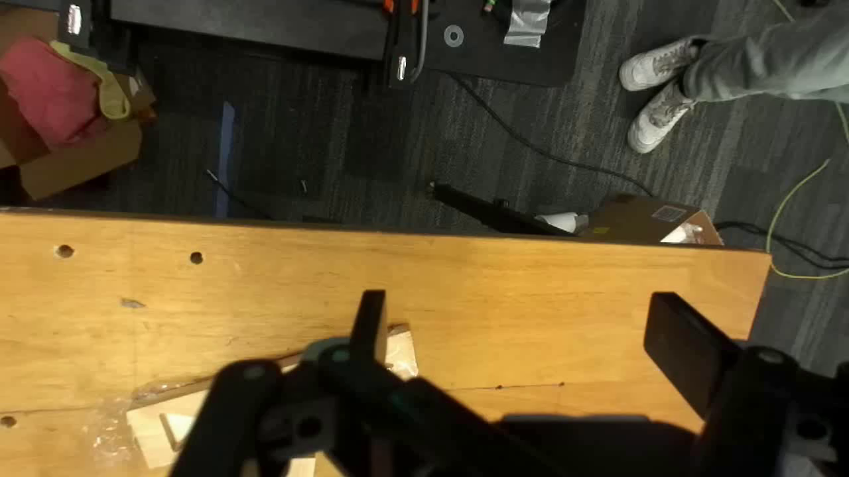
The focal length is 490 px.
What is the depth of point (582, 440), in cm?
9.0
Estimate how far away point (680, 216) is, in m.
1.181
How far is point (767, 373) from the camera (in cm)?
10.8
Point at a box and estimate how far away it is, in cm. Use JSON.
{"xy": [635, 219], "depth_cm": 130.3}
